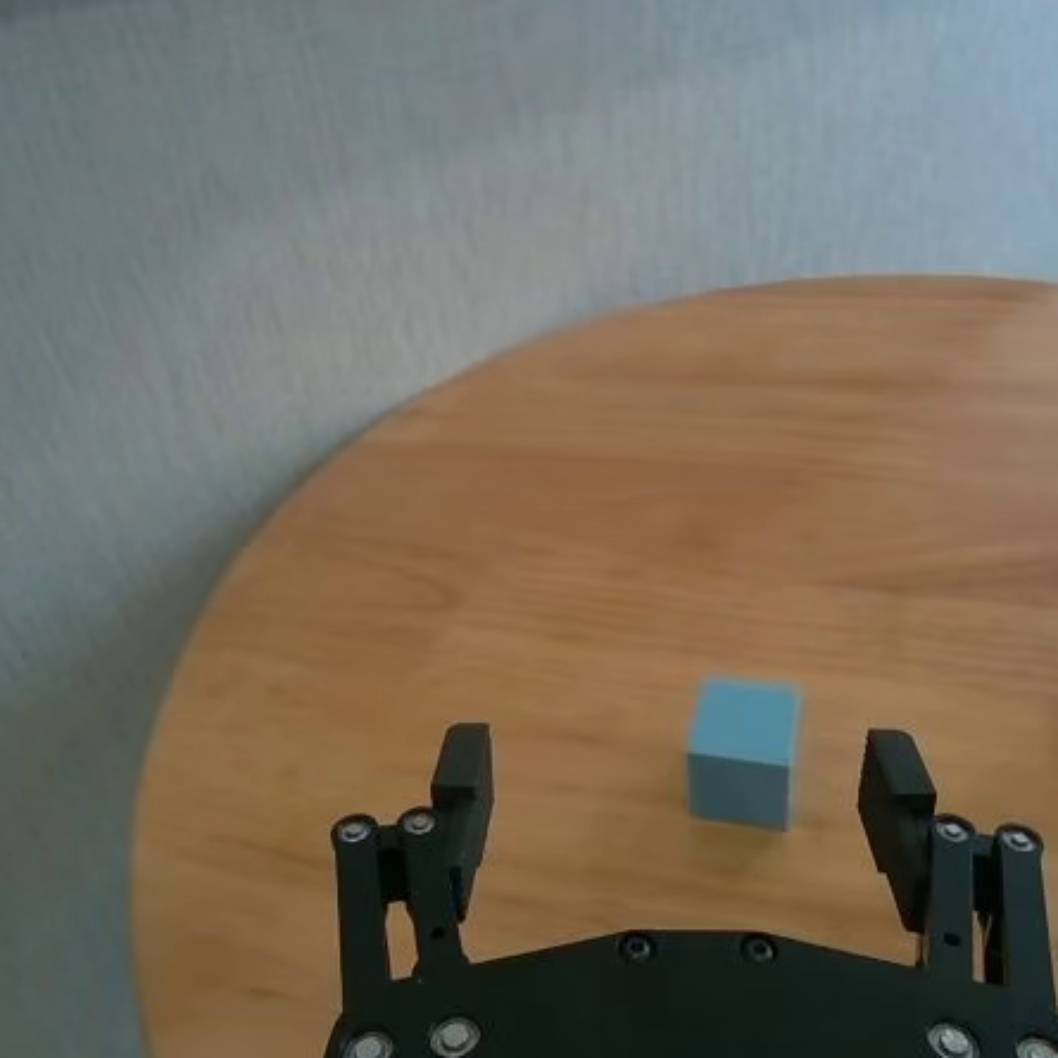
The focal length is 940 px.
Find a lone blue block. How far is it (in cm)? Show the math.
Pixel: (745, 752)
Edges: (734, 823), (750, 684)
Size in pixels = √((750 - 734)² + (823 - 684)²) = 140 px
True size ≈ 4.1 cm
Depth = focal length × true size / size in pixels = 940 × 4.1 / 140 = 27.5 cm
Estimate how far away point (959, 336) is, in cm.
51.8
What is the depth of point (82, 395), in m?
0.390
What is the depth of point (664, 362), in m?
0.525
